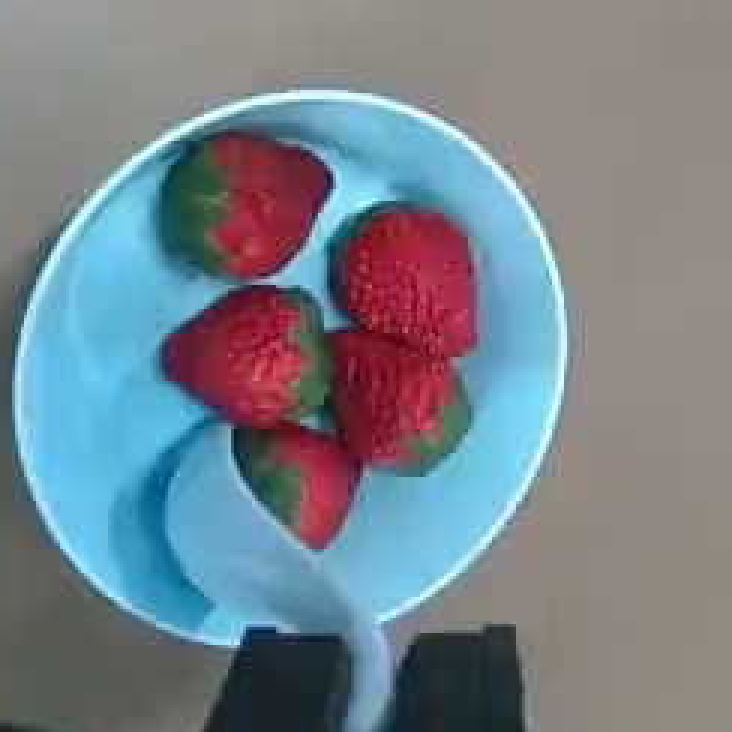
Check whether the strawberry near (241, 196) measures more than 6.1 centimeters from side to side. Nope.
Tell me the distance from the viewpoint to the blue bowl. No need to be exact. 26 centimeters.
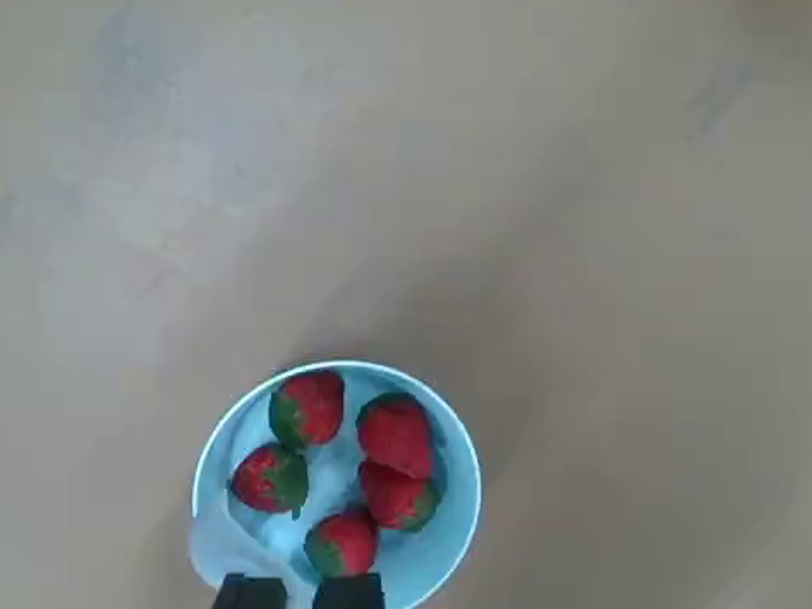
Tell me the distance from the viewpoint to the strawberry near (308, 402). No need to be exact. 28 centimeters.
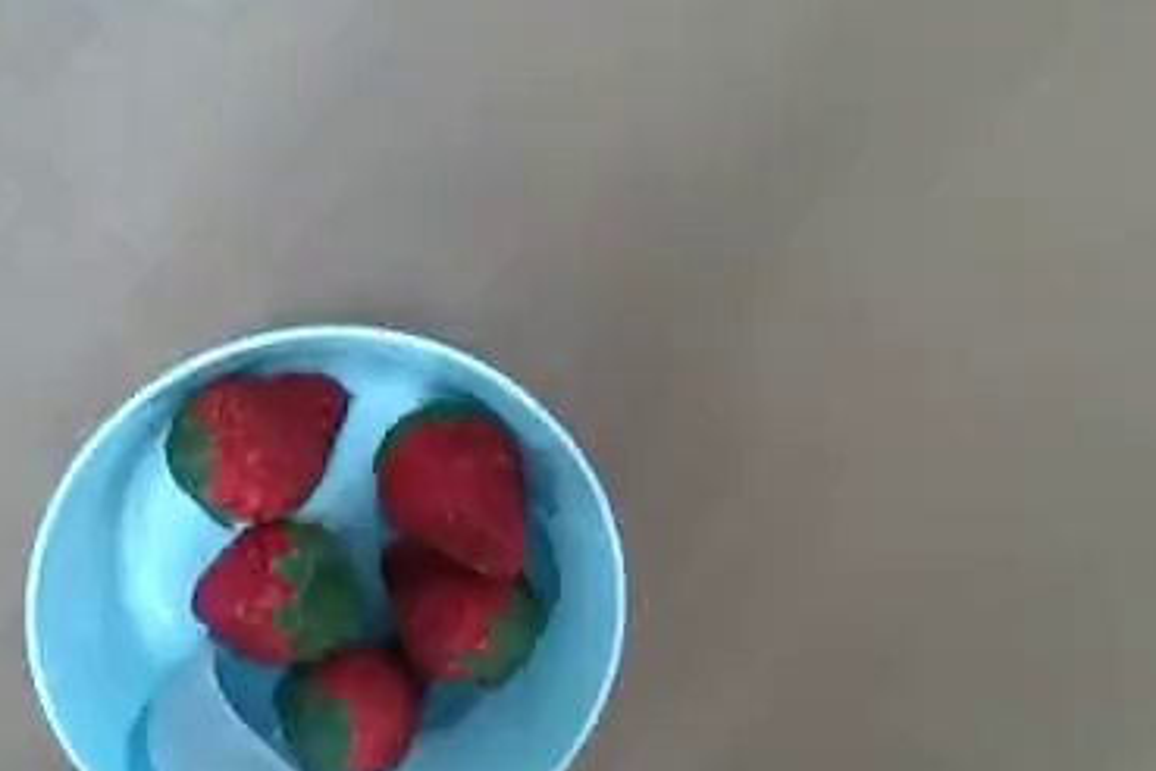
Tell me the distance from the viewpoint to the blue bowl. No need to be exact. 27 centimeters.
